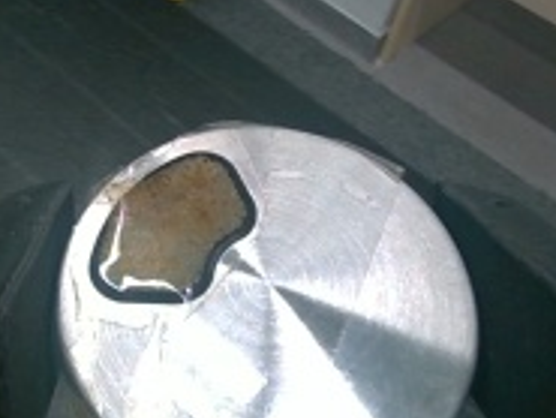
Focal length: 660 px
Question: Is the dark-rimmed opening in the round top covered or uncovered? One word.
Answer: uncovered

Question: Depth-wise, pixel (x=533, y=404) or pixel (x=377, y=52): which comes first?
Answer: pixel (x=533, y=404)

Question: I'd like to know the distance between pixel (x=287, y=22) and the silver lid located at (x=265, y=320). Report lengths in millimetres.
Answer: approx. 2016 millimetres

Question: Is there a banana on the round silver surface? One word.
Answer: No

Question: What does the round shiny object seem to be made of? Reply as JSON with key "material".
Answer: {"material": "metal"}

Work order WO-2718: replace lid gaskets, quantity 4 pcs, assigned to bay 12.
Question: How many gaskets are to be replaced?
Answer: 4 pcs

